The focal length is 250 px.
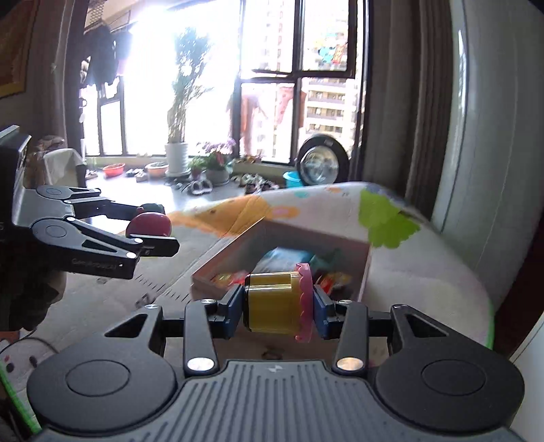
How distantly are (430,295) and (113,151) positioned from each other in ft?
14.483

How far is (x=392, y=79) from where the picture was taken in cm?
67.5

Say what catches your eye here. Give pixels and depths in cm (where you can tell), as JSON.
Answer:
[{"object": "pink frill", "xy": [305, 303], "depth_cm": 11.5}, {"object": "pink toy", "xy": [150, 224], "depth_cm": 21.4}, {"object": "blue packet", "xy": [282, 255], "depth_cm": 39.1}, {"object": "printed cartoon cover", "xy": [265, 211], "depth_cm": 60.4}, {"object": "box", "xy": [363, 271]}]

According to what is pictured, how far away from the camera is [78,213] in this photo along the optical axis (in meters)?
0.190

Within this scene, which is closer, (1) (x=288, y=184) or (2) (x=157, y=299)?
(2) (x=157, y=299)

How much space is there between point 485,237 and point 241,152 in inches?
110.02

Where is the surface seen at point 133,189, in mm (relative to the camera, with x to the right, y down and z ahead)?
(-1606, -461, 2507)

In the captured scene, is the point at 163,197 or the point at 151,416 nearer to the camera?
the point at 151,416

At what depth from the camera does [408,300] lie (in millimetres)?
354

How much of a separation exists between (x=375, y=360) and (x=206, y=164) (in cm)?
265.9

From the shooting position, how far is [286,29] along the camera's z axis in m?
2.107

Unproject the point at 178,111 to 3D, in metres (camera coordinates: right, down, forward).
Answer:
(-1.128, -1.375, 2.551)

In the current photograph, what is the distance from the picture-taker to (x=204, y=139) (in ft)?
9.485

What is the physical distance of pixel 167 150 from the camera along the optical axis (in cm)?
263.0

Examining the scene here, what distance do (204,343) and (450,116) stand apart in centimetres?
84.0

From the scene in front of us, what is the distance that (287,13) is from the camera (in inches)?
79.11

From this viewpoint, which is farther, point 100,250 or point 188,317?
point 100,250

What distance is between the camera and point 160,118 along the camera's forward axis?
2898 millimetres
